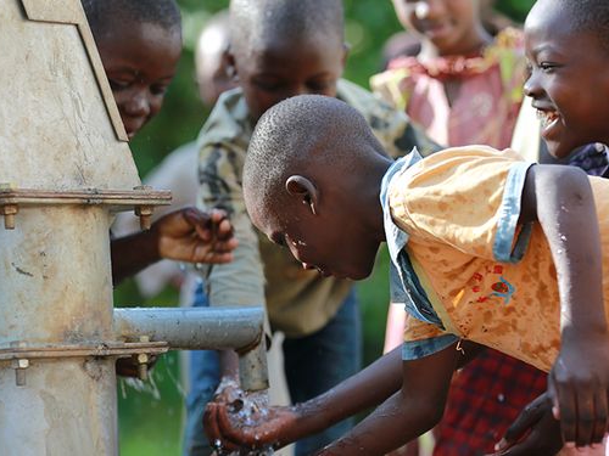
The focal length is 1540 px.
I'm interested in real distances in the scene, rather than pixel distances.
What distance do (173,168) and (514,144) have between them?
3.20 m

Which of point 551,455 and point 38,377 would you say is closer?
point 38,377

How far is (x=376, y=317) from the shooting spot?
897 cm

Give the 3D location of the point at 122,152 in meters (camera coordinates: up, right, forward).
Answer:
(0.13, -0.32, 2.72)

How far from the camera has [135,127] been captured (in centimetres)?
395

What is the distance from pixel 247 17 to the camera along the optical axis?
4623 millimetres

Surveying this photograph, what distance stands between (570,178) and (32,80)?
3.01 ft

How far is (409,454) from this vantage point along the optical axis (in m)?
4.70

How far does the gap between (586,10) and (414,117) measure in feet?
6.64

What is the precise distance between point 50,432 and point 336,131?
81cm

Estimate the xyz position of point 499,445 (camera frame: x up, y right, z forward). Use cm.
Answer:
(-46, 41, 327)

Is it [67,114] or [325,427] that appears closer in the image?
[67,114]

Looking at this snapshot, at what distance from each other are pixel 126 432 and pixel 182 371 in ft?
5.52

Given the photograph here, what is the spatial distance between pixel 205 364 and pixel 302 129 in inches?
60.8

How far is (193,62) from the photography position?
9.83m

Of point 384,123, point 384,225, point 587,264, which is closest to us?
point 587,264

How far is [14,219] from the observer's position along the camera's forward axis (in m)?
2.55

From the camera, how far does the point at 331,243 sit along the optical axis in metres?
2.96

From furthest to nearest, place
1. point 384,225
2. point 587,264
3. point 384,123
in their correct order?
1. point 384,123
2. point 384,225
3. point 587,264

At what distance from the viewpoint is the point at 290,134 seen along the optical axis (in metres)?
2.96

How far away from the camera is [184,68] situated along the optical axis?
9858 millimetres

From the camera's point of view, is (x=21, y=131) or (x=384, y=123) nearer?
(x=21, y=131)

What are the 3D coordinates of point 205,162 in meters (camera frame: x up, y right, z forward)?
(0.19, -0.28, 4.40)
